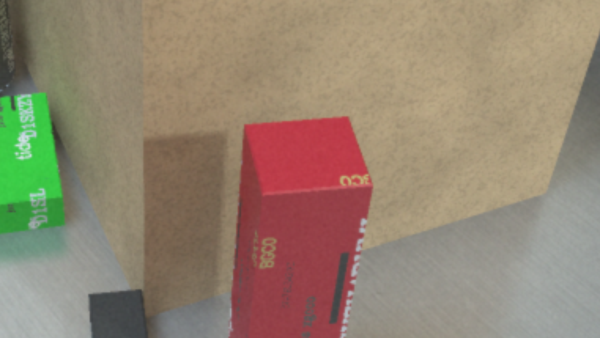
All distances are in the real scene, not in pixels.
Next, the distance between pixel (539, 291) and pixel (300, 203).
25.5 cm
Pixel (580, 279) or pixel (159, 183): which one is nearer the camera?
pixel (159, 183)
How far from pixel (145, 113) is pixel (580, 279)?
28.7 cm
